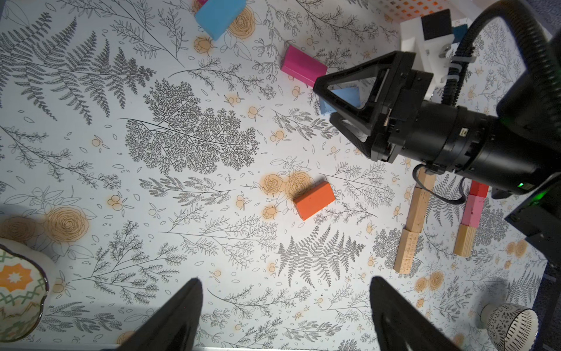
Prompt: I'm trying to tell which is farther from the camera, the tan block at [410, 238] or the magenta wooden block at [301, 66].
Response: tan block

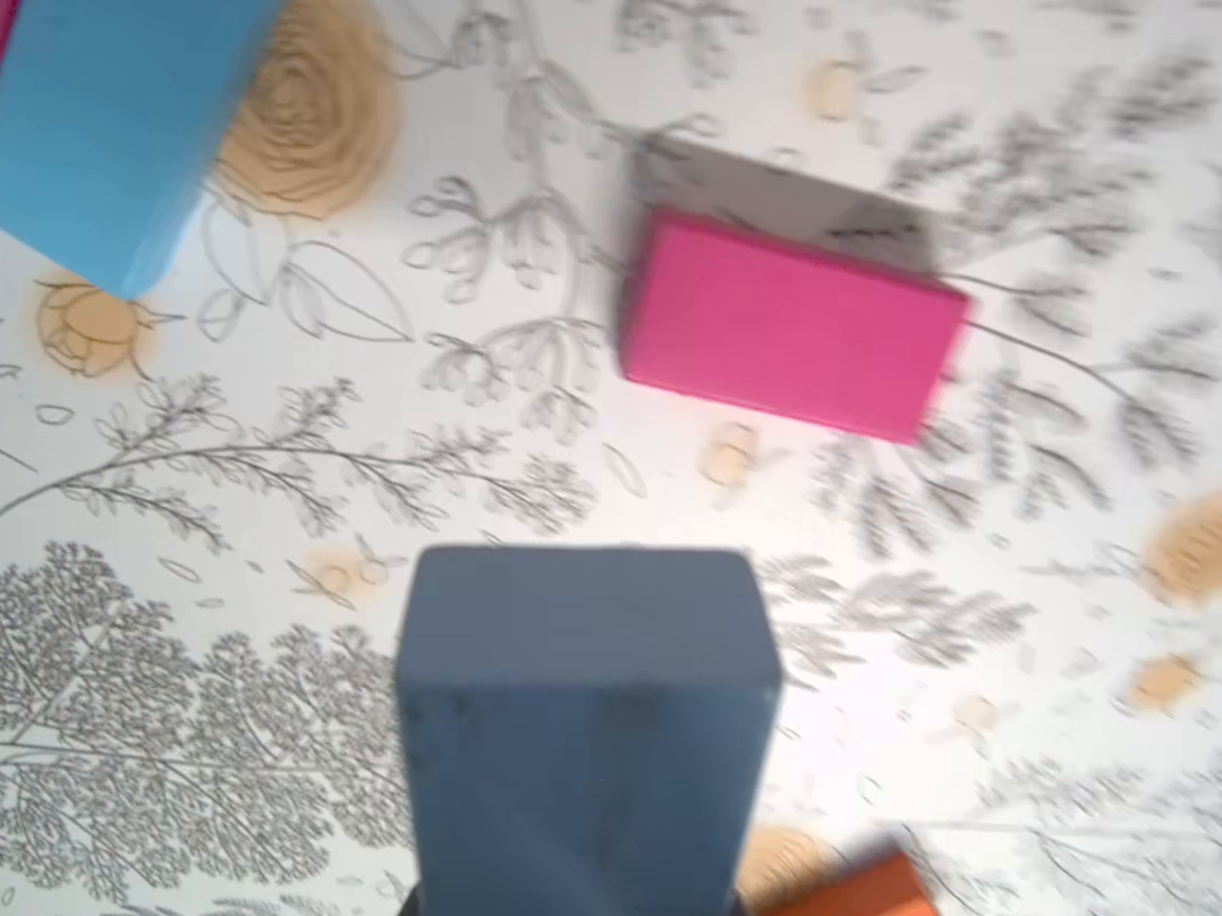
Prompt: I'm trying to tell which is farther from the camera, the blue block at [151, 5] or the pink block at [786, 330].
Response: pink block

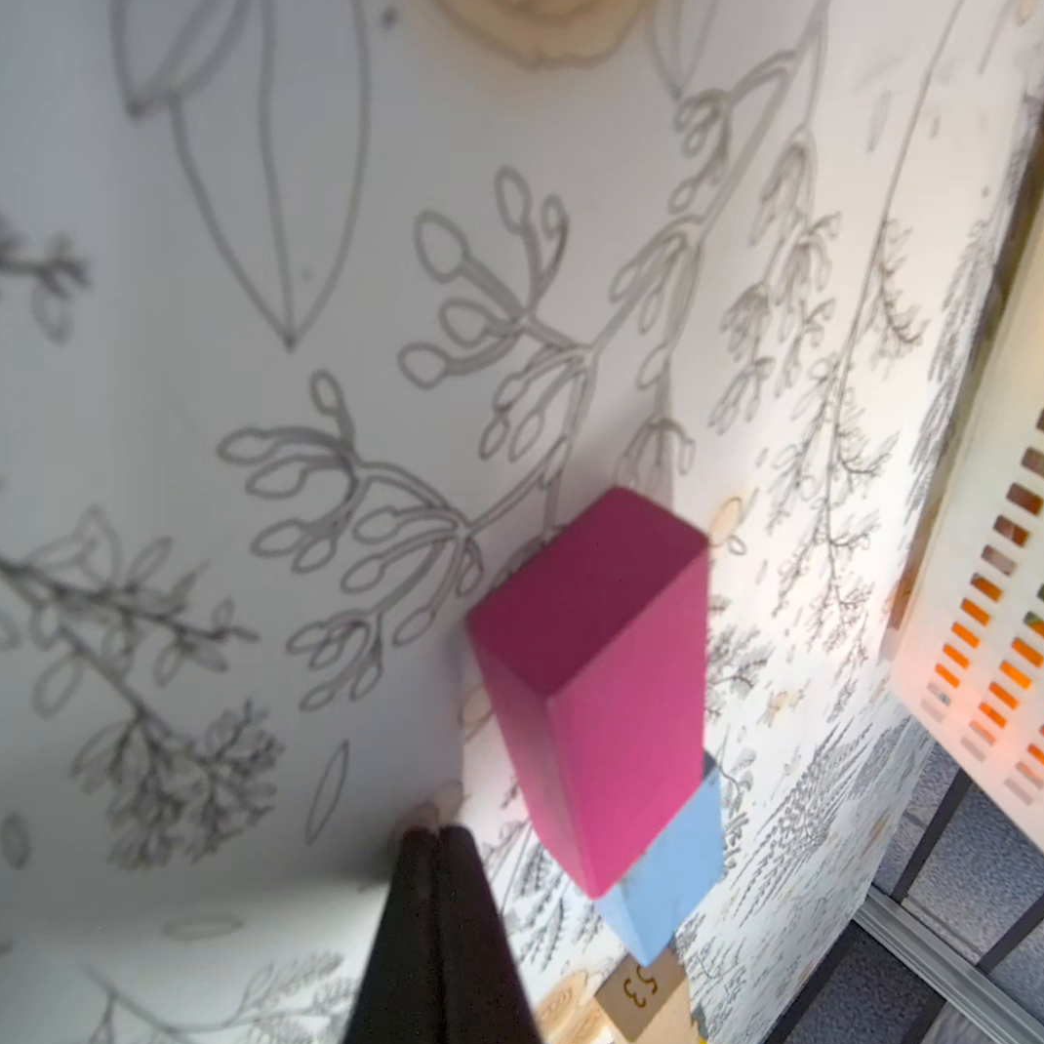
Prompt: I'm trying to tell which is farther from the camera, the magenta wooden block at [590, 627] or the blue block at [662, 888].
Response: blue block

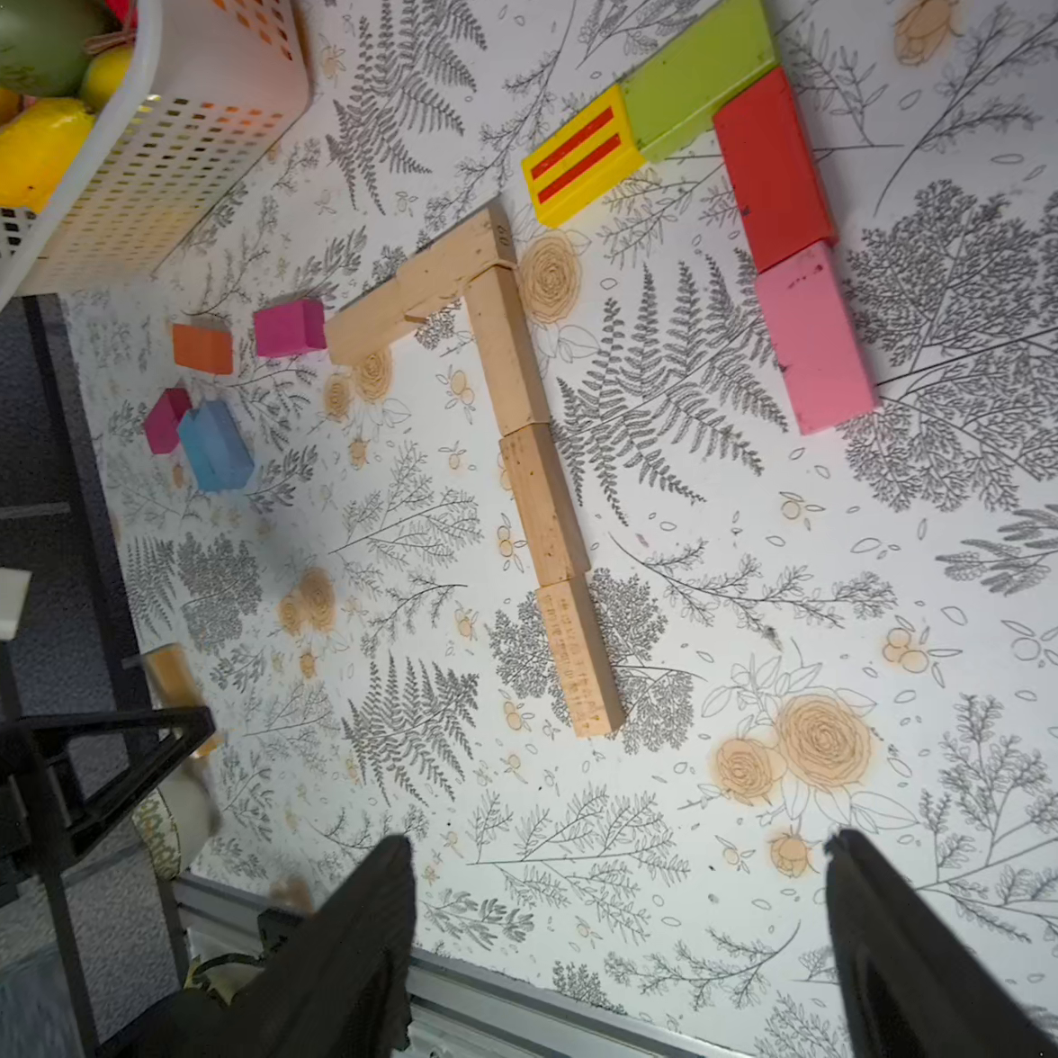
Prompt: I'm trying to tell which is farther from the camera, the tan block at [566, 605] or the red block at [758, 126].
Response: tan block

